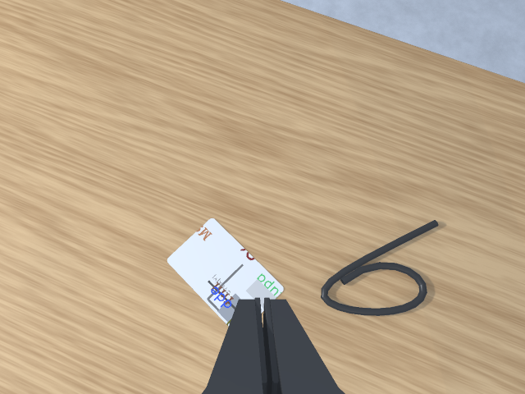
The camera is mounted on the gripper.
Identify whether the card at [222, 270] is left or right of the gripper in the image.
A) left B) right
A)
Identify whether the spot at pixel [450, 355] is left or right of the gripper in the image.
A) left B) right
B)
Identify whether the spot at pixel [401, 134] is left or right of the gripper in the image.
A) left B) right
B)
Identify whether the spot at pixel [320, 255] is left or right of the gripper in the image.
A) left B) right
B)
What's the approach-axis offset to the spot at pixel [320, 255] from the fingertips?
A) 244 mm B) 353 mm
A)
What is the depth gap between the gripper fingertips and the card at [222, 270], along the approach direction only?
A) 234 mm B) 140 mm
A)
